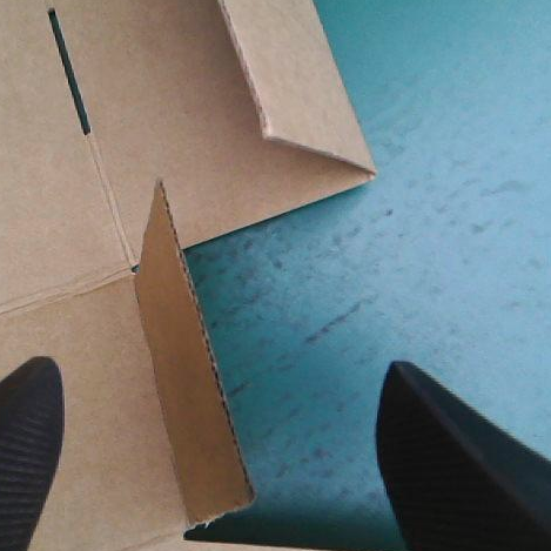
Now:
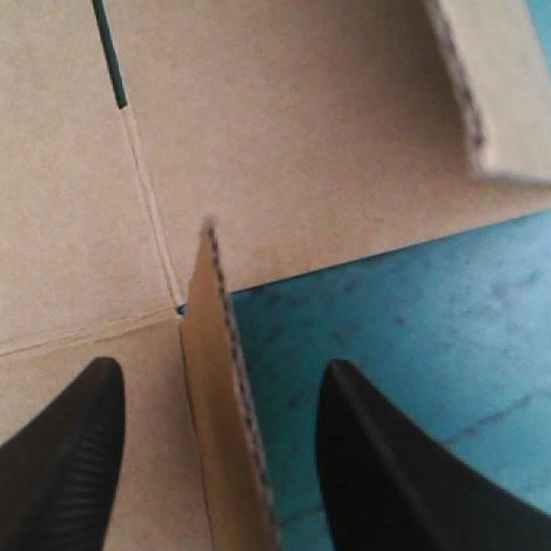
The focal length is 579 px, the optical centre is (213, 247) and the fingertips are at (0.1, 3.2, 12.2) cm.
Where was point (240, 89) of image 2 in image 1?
[169, 120]
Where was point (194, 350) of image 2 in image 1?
[148, 291]
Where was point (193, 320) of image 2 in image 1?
[147, 266]
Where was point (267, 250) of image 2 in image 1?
[191, 224]
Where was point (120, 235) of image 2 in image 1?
[88, 221]
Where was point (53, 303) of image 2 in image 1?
[40, 273]
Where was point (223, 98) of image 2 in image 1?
[158, 126]
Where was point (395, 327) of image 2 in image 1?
[276, 268]
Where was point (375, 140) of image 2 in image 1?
[256, 148]
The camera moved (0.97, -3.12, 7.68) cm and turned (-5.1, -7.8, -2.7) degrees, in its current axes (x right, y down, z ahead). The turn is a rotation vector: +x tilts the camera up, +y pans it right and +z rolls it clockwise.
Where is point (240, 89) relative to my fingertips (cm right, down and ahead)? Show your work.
Match in image 1: (169, 120)
Lens distortion: small
Corrected for the turn = (169, 120) rotated by (5.1, 7.8, 2.7) degrees = (255, 65)
Disparity in y = 65 - 89 = -24 px
Pixels from centre = 65 - 247 = -182 px
Depth = (focal length · move down - pixels from centre · move ahead) / disparity = (579 · (-3.12) - (-182) · 7.68) / (-24) = (-1806.48 - (-1397.76)) / (-24) = -408.72 / (-24) = 17.0 cm
Right of the camera = (x - centre x) · depth / focal length = (240 - 213) · 17.0 / 579 = 0.8 cm
Down from the camera = (y - centre y) · depth / focal length = (89 - 247) · 17.0 / 579 = -4.6 cm
Offset = (right, down, depth) - fingertips = (0.8, -4.6, 17.0) - (0.1, 3.2, 12.2) = (0.7, -7.8, 4.8) cm
Is that point where the fingertips would close? no
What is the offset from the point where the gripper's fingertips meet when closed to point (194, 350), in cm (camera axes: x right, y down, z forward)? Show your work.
Match in image 1: (148, 291)
Lens distortion: small
Corrected for the turn = (148, 291) rotated by (5.1, 7.8, 2.7) degrees = (226, 238)
Disparity in y = 238 - 350 = -112 px
Pixels from centre = 238 - 247 = -9 px
Depth = (focal length · move down - pixels from centre · move ahead) / disparity = (579 · (-3.12) - (-9) · 7.68) / (-112) = (-1806.48 - (-69.12)) / (-112) = -1737.36 / (-112) = 15.5 cm
Right of the camera = (x - centre x) · depth / focal length = (194 - 213) · 15.5 / 579 = -0.5 cm
Down from the camera = (y - centre y) · depth / focal length = (350 - 247) · 15.5 / 579 = 2.8 cm
Offset = (right, down, depth) - fingertips = (-0.5, 2.8, 15.5) - (0.1, 3.2, 12.2) = (-0.6, -0.4, 3.3) cm
Is that point where the fingertips would close? no
